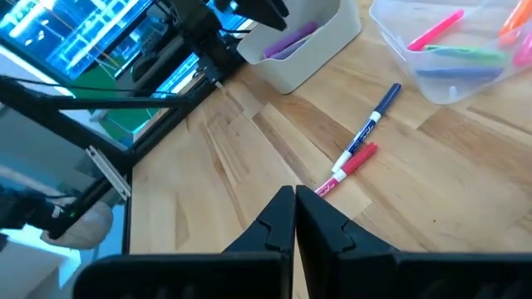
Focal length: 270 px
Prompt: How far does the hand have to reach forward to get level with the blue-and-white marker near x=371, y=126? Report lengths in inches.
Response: 8.3 in.

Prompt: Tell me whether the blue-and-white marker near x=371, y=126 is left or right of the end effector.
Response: Right.

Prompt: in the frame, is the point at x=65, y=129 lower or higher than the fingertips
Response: Higher.

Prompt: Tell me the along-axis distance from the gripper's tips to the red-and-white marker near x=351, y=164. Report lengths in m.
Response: 0.180 m.

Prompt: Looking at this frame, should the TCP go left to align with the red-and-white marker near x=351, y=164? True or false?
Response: False.

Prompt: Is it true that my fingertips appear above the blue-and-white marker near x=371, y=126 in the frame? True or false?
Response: False.

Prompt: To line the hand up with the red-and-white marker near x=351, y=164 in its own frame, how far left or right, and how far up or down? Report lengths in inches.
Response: Right by 3.1 in; down by 2.6 in.

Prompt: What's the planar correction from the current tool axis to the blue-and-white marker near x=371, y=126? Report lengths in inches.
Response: Right by 4.3 in; down by 1.2 in.

